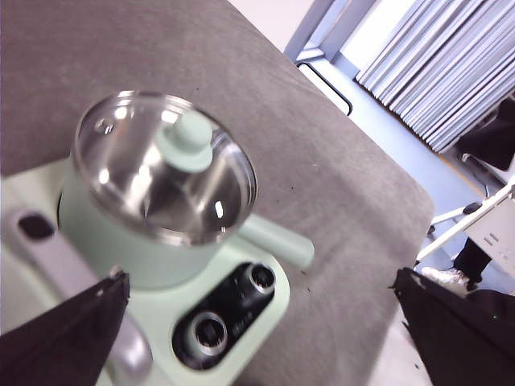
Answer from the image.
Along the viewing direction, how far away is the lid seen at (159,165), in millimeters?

289 millimeters.

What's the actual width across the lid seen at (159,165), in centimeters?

15.2 centimeters.

